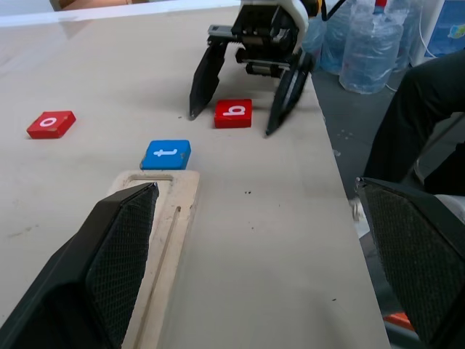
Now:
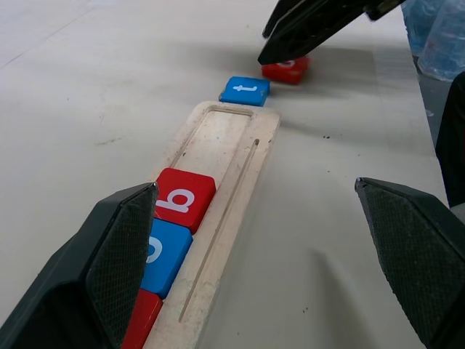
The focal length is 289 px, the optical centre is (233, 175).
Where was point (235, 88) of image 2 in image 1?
[155, 153]
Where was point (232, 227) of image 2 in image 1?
[159, 311]
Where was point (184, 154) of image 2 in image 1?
hidden
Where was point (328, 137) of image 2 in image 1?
[249, 192]
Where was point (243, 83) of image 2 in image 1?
[163, 147]
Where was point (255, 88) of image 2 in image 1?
[175, 151]
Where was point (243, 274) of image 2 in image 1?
out of view
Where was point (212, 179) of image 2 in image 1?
hidden
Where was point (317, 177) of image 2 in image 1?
[239, 238]
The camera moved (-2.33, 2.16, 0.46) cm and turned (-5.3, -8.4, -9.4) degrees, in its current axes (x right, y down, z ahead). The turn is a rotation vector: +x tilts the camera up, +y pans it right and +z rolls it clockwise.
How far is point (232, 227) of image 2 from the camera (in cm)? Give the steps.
Match in image 1: (159, 311)
Lens distortion: small
Corrected for the turn = (159, 311) rotated by (5.3, 8.4, 9.4) degrees = (187, 267)
Disparity in x = 187 − 232 = -45 px
Pixels from centre = 187 − 233 = -46 px
Depth = (focal length × move right − pixels from centre × move ahead) ÷ disparity = (289 × (-2.33) − (-46) × 0.46) ÷ (-45) = (-673.37 − (-21.16)) ÷ (-45) = -652.21 ÷ (-45) = 14.5 cm
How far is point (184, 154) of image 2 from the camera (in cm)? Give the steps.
Match in image 1: hidden, so can't triangulate
Depth by eye ≈ 17.9 cm
